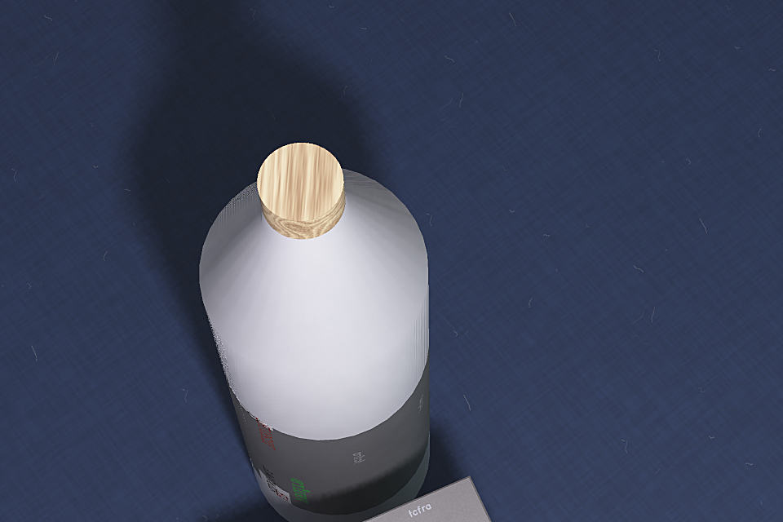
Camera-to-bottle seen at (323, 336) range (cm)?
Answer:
71.1 cm
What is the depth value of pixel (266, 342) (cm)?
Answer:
71.8 cm
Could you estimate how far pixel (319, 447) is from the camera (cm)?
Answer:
80.4 cm
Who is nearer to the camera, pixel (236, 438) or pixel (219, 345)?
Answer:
pixel (219, 345)
